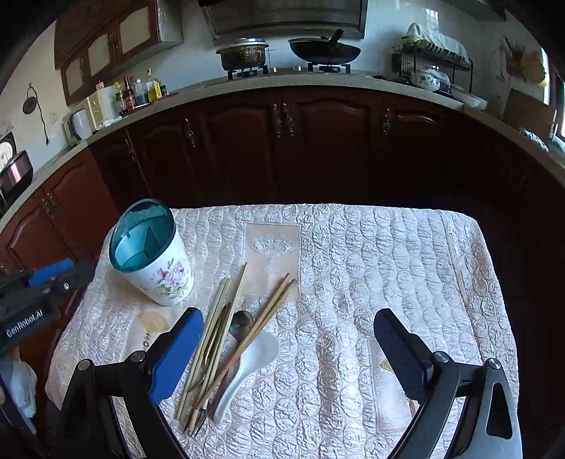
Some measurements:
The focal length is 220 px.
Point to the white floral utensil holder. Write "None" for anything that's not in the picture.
[157, 267]
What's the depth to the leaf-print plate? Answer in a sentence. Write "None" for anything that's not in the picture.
None
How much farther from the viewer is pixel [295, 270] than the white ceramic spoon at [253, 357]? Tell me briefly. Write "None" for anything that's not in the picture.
3.4 inches farther.
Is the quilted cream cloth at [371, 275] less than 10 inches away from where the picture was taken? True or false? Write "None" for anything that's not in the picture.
false
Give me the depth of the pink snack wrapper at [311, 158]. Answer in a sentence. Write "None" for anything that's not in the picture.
None
